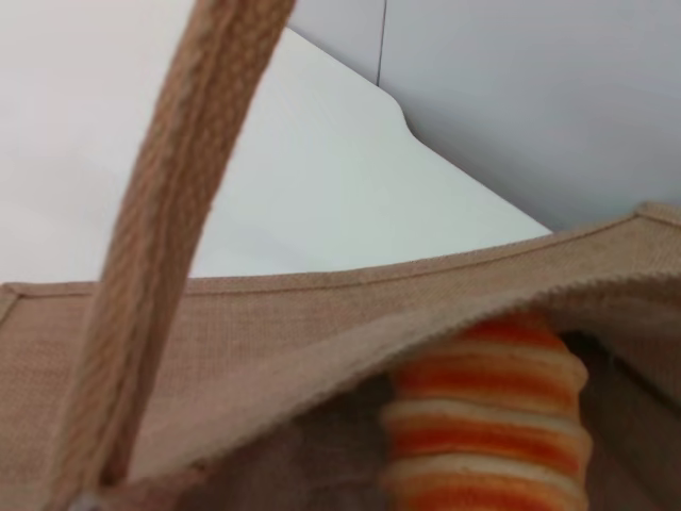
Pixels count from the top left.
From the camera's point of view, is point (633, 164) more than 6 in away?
Yes
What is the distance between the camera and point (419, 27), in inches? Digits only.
18.9
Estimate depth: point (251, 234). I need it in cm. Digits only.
42.9
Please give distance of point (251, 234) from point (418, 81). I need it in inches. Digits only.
7.4
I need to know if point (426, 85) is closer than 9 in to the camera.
No
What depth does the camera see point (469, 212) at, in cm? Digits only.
44.6
